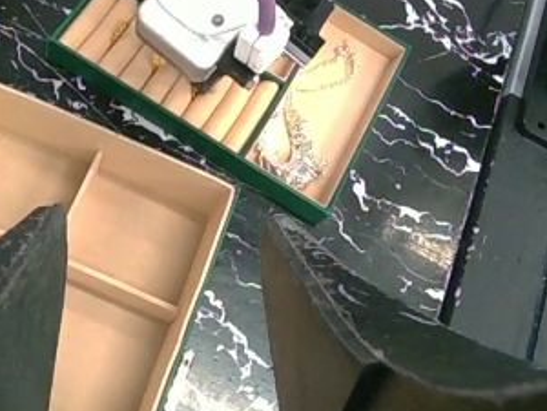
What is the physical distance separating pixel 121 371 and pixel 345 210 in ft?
0.614

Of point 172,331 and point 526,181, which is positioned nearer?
point 172,331

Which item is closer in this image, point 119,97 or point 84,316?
point 84,316

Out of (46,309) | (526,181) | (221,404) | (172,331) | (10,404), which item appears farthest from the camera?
(526,181)

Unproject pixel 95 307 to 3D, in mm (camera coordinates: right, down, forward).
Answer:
(-106, 61, 419)

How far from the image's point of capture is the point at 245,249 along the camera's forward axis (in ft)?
1.537

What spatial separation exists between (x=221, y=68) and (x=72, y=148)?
0.159 m

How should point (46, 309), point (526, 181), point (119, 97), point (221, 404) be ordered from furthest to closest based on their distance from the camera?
point (526, 181) → point (119, 97) → point (221, 404) → point (46, 309)

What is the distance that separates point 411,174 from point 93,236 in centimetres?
23.3

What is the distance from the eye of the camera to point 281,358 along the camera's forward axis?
123mm

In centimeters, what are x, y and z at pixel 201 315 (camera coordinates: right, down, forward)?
(-4.6, 6.7, 44.6)

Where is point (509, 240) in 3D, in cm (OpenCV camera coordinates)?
(16.5, 2.3, 53.3)

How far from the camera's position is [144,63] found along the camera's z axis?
46.4 cm

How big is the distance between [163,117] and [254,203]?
0.084 meters

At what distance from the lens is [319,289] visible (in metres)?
0.103

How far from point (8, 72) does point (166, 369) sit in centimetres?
22.5

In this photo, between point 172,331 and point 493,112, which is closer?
point 172,331

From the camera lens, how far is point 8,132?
431 millimetres

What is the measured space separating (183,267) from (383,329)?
1.187 feet

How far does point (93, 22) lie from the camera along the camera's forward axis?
1.512ft

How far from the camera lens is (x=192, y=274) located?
1.409 feet

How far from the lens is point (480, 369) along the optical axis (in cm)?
7.5

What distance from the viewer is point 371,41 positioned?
53.9 centimetres
